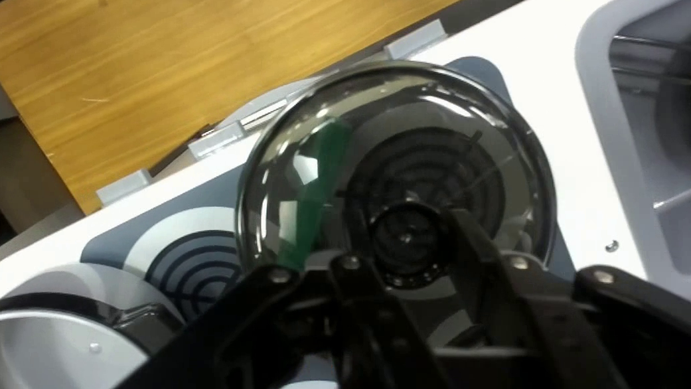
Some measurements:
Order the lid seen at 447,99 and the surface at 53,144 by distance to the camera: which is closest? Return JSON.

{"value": "lid seen at 447,99"}

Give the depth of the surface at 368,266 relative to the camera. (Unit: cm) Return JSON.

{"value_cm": 12.6}

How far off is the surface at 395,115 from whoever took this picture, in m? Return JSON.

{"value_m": 0.175}

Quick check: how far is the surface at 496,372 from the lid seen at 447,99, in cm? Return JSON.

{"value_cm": 10.6}

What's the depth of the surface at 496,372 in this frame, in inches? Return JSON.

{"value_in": 3.7}

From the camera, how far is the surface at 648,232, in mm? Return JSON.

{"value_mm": 290}

